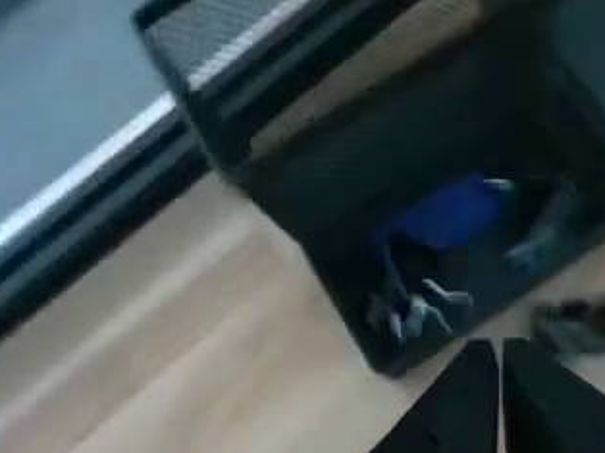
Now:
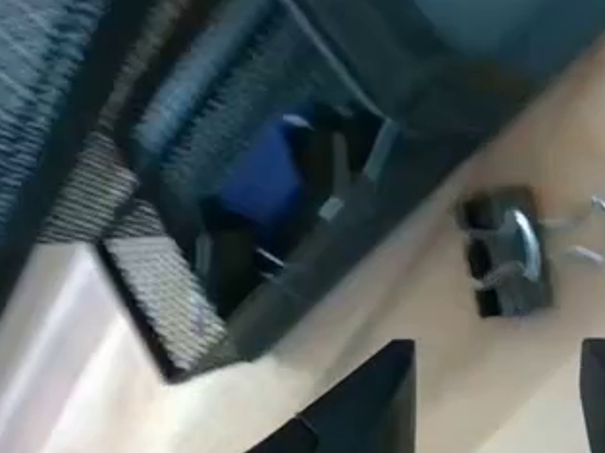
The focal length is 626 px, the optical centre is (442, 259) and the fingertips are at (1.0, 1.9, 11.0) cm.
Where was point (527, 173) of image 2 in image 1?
out of view
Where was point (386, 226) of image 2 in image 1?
[541, 279]
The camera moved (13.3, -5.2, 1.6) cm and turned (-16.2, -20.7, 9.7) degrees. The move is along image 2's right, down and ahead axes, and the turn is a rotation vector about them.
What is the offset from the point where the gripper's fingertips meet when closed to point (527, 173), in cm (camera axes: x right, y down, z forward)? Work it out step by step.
Same point in image 1: out of view, so can't triangulate
Depth ≈ 16.6 cm
Right of the camera = (x − centre x) × depth ÷ focal length = (527 − 442) × 16.6 ÷ 626 = 2.3 cm
Down from the camera = (y − centre y) × depth ÷ focal length = (173 − 259) × 16.6 ÷ 626 = -2.3 cm
Offset = (right, down, depth) − fingertips = (2.3, -2.3, 16.6) − (1.0, 1.9, 11.0) = (1.3, -4.2, 5.6) cm
Between the fingers? no
